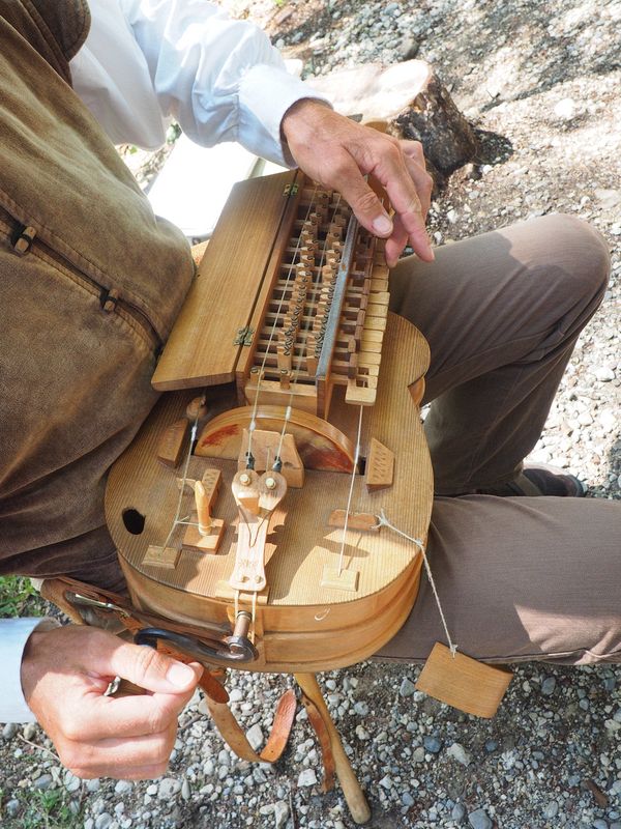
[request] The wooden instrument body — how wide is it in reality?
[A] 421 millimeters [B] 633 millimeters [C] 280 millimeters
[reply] C
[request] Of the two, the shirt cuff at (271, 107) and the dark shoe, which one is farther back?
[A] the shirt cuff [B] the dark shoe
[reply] B
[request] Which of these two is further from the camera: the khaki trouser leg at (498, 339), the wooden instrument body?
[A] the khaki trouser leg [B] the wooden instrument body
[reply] A
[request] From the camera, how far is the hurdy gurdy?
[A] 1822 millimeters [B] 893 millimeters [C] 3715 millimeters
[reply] B
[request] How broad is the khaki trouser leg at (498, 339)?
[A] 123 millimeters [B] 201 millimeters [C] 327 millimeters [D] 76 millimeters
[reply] B
